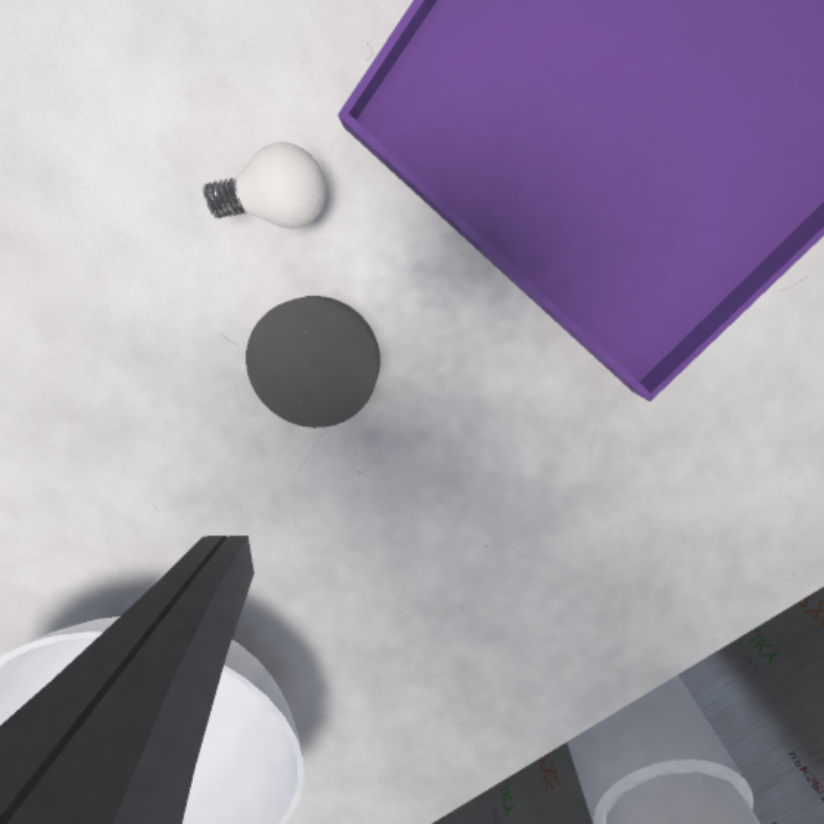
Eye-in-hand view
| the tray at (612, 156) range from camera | 16 cm |
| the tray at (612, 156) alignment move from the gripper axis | right 11 cm and up 9 cm |
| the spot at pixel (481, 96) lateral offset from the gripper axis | right 6 cm |
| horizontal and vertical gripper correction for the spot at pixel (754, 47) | right 15 cm and up 12 cm |
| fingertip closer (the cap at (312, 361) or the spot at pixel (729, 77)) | the cap at (312, 361) |
